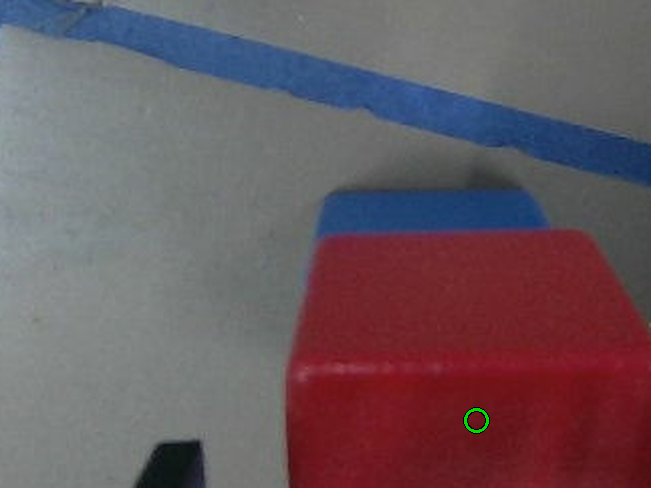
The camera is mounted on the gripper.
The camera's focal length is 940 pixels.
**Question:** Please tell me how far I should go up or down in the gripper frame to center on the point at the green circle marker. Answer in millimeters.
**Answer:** up: 23

